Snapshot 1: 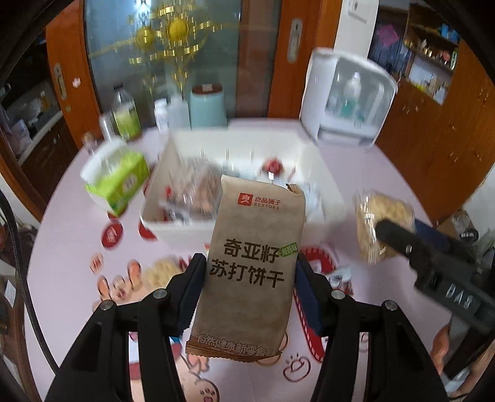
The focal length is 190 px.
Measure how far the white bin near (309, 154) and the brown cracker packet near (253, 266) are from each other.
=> Approx. 13.9 inches.
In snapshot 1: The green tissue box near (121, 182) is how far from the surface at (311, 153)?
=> Approx. 16.1 inches.
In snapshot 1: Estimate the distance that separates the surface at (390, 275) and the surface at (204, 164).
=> Approx. 17.1 inches.
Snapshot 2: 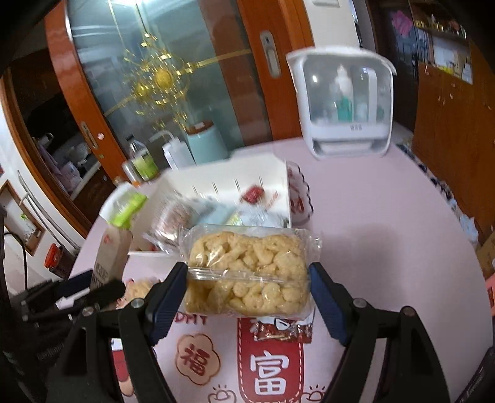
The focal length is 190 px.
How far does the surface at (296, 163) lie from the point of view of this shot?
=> Approx. 19.7 inches.
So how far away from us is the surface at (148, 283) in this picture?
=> Approx. 12.7 inches.
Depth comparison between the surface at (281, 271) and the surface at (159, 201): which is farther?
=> The surface at (159, 201).
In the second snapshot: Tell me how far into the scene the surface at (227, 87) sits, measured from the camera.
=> Approx. 20.4 inches.
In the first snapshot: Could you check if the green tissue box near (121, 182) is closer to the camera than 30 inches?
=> Yep.
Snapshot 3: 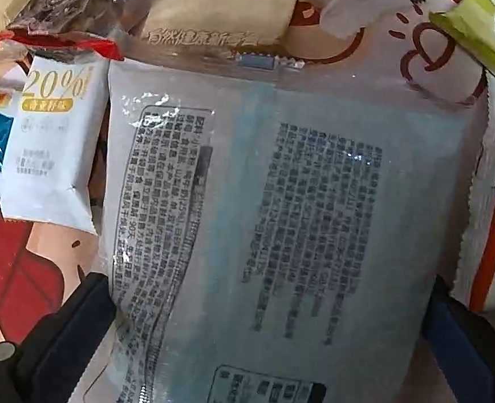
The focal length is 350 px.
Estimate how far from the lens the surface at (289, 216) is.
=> Approx. 3.6 inches.
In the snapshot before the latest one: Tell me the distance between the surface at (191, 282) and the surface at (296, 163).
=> Approx. 18.1 inches.
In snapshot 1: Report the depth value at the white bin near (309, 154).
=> Approx. 15.6 inches.
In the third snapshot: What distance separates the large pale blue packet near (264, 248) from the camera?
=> Approx. 3.5 inches.
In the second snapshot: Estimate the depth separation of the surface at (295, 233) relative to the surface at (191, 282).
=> Approx. 1.1 inches.
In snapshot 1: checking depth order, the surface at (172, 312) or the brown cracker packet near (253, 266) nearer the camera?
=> The surface at (172, 312).
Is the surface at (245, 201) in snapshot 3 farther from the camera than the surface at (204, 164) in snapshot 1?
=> Nope.
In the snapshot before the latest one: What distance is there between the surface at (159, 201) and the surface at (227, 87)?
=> Approx. 16.5 inches.
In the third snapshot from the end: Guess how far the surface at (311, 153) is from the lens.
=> Approx. 15.4 inches.
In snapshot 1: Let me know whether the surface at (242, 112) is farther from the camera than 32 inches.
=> Nope.
